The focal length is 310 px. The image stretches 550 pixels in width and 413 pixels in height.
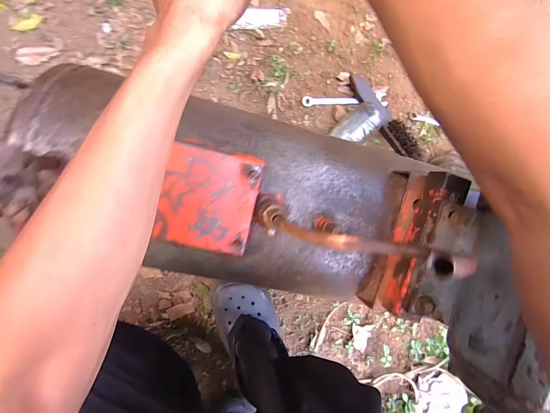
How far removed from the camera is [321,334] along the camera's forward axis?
686 mm

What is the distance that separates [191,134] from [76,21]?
42.5 centimetres

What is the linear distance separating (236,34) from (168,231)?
46.5 centimetres

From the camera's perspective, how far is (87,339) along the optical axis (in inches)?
7.37

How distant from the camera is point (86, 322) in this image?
186 millimetres

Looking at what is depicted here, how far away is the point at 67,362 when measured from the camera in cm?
17.8

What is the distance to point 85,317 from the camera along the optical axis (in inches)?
7.30

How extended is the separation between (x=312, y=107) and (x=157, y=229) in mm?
444

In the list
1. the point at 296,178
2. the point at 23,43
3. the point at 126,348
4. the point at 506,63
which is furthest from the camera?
the point at 23,43

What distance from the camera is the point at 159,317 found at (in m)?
0.630

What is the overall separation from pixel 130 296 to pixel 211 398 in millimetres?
283

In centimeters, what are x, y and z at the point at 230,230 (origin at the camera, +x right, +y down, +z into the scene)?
(-4.8, 2.6, 32.6)

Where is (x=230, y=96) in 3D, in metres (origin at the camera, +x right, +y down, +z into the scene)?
(-0.088, -0.219, 0.613)

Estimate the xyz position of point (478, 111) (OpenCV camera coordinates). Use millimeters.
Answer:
(104, -49, 157)

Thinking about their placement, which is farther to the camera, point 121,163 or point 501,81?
point 121,163

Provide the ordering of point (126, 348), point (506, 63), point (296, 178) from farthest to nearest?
point (126, 348) > point (296, 178) > point (506, 63)

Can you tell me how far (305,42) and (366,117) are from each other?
199mm

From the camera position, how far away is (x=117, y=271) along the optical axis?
0.198m

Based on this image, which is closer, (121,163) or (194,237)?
(121,163)

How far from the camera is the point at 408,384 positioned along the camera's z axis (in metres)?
0.729

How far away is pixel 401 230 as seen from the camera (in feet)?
1.191

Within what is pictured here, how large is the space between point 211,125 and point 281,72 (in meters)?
0.319

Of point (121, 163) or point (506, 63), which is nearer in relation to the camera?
point (506, 63)
